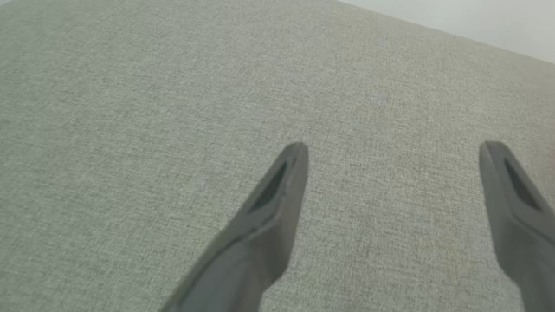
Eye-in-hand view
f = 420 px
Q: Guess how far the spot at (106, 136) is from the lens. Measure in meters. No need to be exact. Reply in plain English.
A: The spot at (106, 136) lies at roughly 0.26 meters from the camera.
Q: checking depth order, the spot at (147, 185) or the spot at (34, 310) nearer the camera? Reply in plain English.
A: Depth-wise, of the spot at (147, 185) and the spot at (34, 310), the nearer is the spot at (34, 310).
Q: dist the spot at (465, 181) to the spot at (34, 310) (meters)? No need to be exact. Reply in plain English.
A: The spot at (34, 310) lies at a distance from the spot at (465, 181) of about 0.22 meters.
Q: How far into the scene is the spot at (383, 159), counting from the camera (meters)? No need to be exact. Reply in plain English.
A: The spot at (383, 159) sits 0.25 meters from the camera.
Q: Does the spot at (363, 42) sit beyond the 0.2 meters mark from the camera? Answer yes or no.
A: yes
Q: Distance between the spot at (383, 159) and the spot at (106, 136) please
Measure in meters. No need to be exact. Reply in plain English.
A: The distance of the spot at (383, 159) from the spot at (106, 136) is about 0.16 meters.
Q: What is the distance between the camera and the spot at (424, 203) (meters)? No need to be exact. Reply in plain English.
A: The camera sees the spot at (424, 203) at a depth of 0.23 meters.
